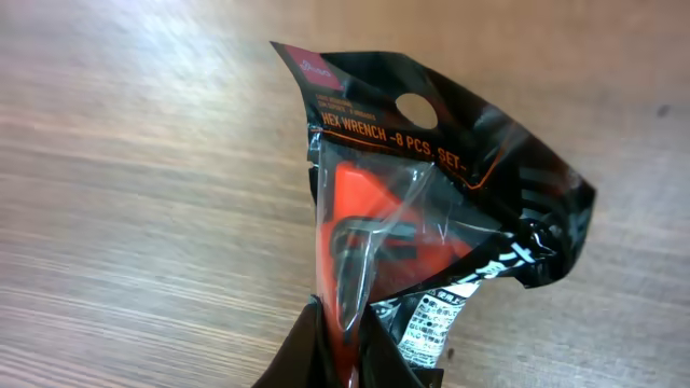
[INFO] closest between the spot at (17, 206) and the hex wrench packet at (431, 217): The hex wrench packet at (431, 217)
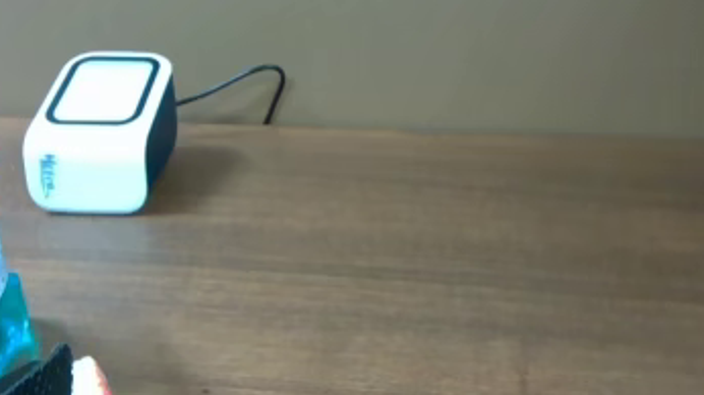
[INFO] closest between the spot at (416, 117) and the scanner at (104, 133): The scanner at (104, 133)
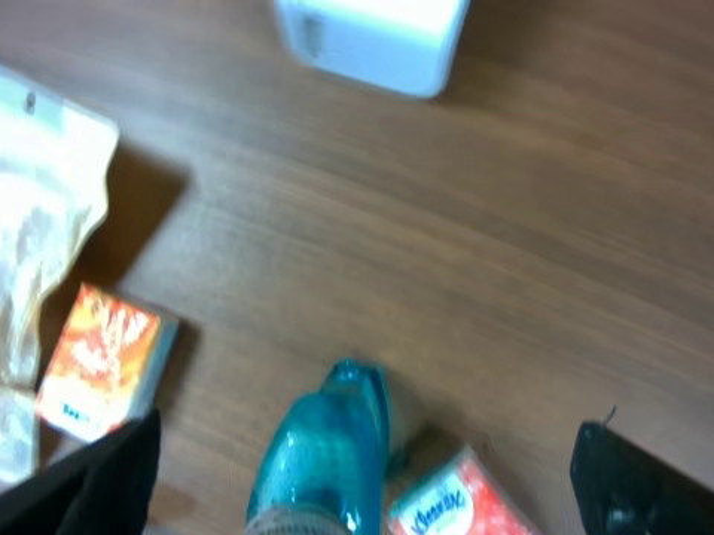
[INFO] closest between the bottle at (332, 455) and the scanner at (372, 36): The bottle
